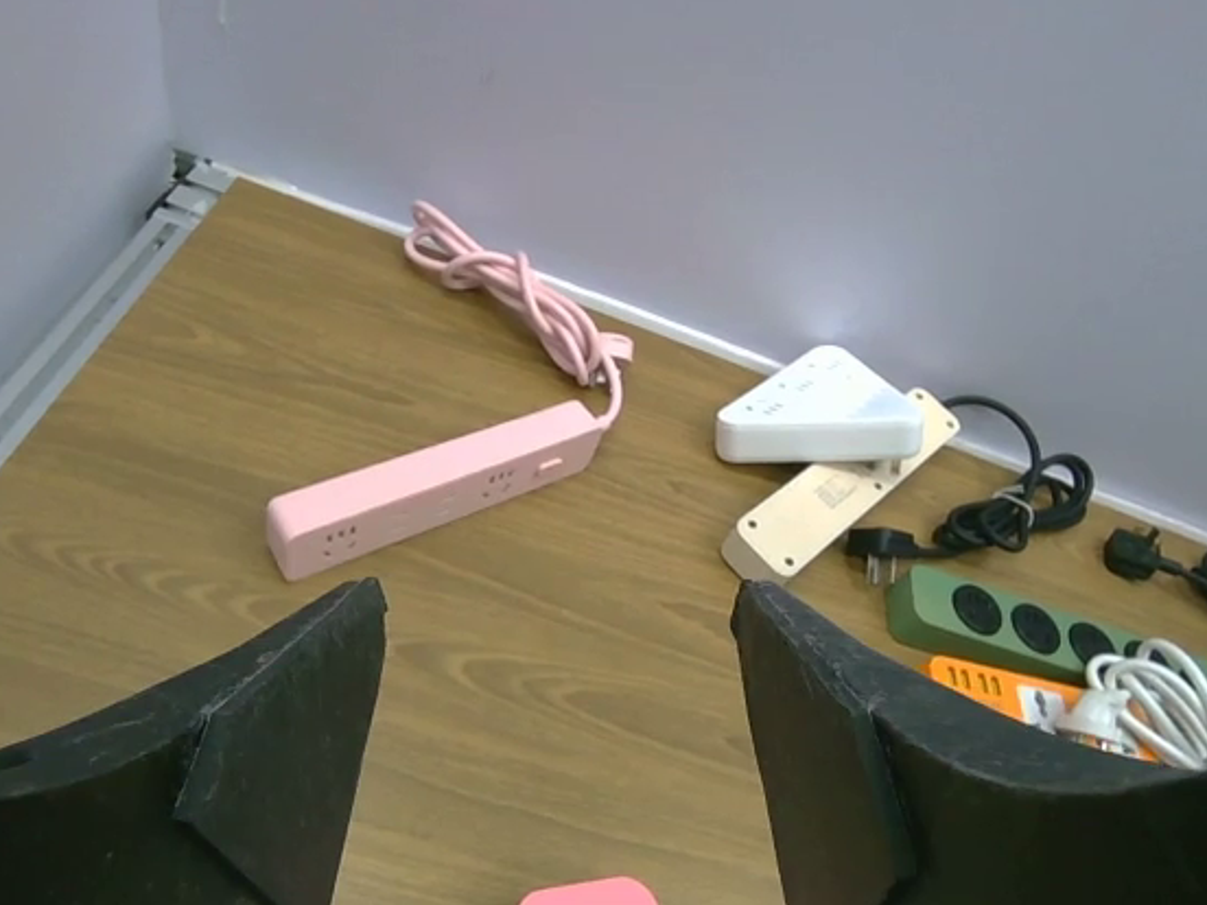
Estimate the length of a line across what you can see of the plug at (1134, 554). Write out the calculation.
Real size ≈ 4.0 cm
Edges: (1103, 556), (1159, 553)
Size in the image = sqrt((1159 - 1103)^2 + (556 - 553)^2) = 56 px
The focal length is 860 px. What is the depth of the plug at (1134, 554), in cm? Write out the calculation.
Distance from the camera = focal length * real size / size in the image = 860 * 4.0 / 56 = 61.4 cm
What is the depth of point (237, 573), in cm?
44.0
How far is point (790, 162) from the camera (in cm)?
55.8
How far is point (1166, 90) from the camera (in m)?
0.485
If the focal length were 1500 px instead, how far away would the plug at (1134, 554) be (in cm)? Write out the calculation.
Distance from the camera = focal length * real size / size in the image = 1500 * 4.0 / 56 = 107.1 cm
